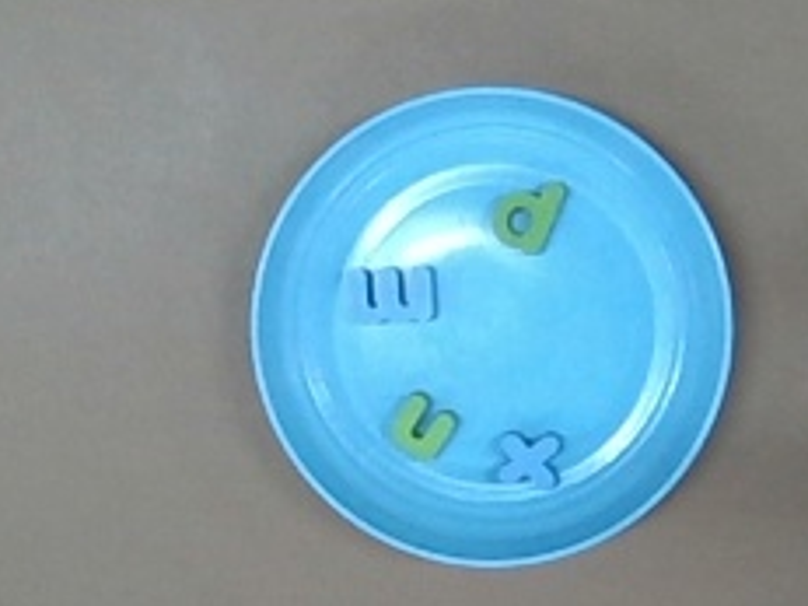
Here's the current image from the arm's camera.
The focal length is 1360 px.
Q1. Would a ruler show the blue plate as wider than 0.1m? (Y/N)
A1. Y

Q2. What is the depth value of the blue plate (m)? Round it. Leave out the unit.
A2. 0.58

